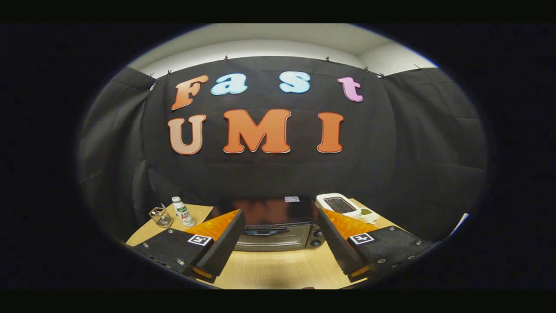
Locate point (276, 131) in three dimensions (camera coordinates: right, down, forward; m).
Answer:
(-0.033, -0.201, 0.776)

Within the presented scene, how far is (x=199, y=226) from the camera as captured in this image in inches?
3.87

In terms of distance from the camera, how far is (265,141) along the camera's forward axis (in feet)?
2.570

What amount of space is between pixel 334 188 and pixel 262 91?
82.3 cm

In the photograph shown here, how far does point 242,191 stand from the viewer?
0.830 m

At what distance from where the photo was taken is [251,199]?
530 millimetres

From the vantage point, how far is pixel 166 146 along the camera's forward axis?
0.743 m

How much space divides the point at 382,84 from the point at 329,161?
0.916 m

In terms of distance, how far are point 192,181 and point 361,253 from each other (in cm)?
98.4

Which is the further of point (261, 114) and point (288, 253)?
point (261, 114)

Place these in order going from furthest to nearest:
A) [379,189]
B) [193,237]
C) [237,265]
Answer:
1. [379,189]
2. [237,265]
3. [193,237]

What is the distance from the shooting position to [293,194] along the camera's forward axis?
85.2cm

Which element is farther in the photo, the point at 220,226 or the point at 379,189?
the point at 379,189

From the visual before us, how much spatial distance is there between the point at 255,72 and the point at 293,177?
787 mm

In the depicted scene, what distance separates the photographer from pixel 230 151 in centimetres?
78.2

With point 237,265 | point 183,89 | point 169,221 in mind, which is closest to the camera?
point 237,265

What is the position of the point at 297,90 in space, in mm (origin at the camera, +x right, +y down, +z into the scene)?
(92, -493, 742)

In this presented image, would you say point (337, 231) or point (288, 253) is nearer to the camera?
point (337, 231)

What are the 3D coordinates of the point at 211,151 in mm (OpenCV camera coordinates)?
(-420, -74, 775)

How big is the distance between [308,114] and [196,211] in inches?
36.04

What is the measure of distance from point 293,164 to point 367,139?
544 millimetres

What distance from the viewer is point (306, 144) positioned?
0.803 metres

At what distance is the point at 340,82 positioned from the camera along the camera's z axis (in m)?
0.748
